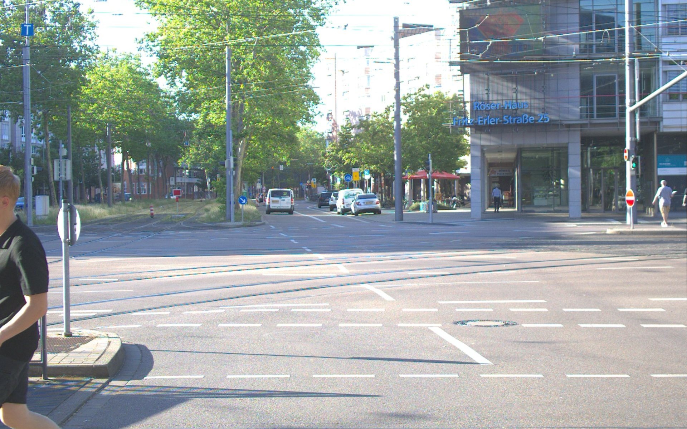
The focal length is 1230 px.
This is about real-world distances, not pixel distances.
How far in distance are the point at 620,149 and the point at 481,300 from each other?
52.2 meters

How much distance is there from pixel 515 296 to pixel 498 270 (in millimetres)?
6143

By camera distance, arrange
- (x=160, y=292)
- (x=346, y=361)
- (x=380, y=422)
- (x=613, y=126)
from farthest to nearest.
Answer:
(x=613, y=126) → (x=160, y=292) → (x=346, y=361) → (x=380, y=422)

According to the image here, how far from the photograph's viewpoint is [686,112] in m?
60.0

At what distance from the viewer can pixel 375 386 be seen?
385 inches

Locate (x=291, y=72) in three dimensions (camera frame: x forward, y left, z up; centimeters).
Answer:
(7740, 313, 863)

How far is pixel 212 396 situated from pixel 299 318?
226 inches

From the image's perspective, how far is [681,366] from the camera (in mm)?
11015

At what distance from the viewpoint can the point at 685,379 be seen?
1029cm

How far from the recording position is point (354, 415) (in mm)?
8513

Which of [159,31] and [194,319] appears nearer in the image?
[194,319]

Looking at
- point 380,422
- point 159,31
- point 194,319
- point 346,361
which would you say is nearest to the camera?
point 380,422

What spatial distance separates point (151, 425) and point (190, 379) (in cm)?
193

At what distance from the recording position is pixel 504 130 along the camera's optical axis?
2525 inches

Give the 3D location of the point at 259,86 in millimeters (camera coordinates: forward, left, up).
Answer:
(65955, 4394, 6597)

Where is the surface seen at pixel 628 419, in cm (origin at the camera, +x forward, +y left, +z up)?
(837, -196, -143)

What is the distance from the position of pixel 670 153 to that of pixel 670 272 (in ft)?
137

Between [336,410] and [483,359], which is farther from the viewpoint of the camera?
[483,359]

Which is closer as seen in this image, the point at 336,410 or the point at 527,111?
the point at 336,410

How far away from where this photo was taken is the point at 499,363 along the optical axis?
11.1 m

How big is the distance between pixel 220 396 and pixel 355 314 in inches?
247

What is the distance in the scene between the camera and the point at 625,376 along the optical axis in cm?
1037

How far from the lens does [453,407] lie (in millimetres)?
8871
